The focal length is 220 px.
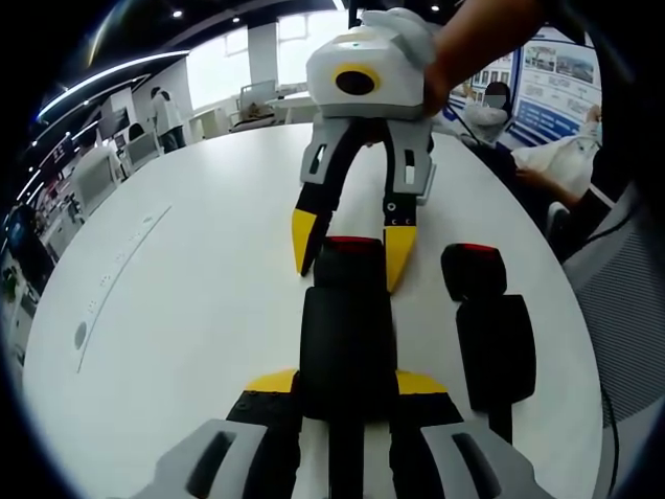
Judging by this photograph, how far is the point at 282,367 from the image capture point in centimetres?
12.5

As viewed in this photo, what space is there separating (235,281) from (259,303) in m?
0.035

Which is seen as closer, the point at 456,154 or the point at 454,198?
the point at 454,198

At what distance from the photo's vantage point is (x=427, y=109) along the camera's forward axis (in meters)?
0.138

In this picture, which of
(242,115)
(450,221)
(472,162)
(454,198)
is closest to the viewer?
(450,221)

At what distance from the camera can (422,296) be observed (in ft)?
0.518

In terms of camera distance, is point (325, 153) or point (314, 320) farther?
point (325, 153)

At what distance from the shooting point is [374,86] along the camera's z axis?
0.367 ft

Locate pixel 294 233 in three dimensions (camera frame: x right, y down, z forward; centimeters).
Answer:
(-3.0, -1.2, 17.2)

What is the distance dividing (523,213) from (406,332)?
290mm

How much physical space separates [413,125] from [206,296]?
218 mm

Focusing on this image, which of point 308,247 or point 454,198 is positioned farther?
point 454,198

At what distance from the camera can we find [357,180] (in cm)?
29.5

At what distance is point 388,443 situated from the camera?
0.086 m

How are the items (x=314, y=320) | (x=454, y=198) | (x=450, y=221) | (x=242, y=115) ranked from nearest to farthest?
(x=314, y=320), (x=450, y=221), (x=454, y=198), (x=242, y=115)

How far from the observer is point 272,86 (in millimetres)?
2113

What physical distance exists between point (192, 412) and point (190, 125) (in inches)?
183.29

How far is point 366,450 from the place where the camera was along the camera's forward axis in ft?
0.277

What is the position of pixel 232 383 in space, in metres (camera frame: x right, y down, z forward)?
(-0.067, 0.086, 0.116)

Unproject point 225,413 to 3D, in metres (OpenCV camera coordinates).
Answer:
(-0.070, 0.102, 0.100)

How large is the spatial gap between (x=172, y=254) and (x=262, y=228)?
118 mm

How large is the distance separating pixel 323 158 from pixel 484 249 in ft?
0.490

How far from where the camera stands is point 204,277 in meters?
0.182
